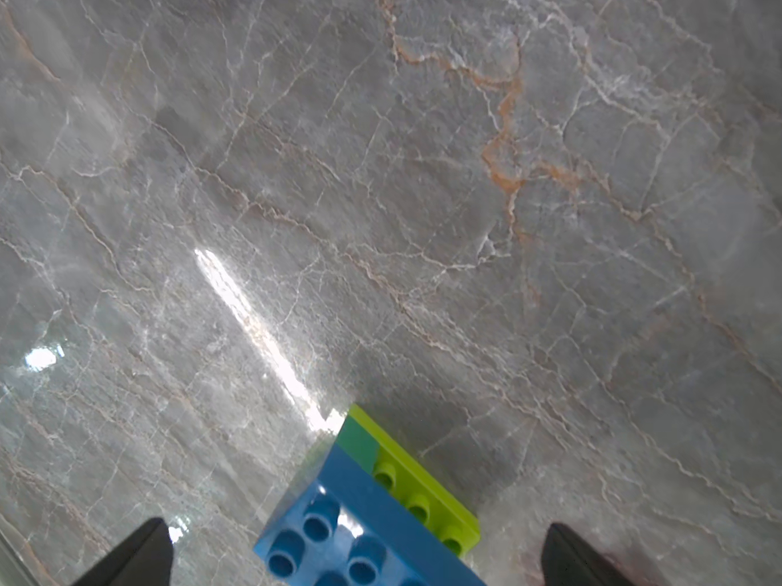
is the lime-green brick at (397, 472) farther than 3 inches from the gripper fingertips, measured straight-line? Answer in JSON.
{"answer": false}
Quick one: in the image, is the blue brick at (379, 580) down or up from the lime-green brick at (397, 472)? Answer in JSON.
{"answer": "down"}
